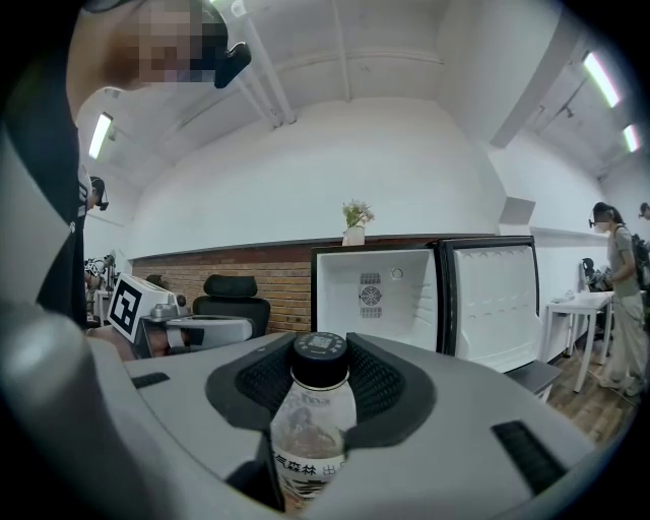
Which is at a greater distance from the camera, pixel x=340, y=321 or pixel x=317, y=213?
pixel x=317, y=213
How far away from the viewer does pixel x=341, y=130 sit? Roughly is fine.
119cm
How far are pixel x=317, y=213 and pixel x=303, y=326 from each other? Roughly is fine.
86cm
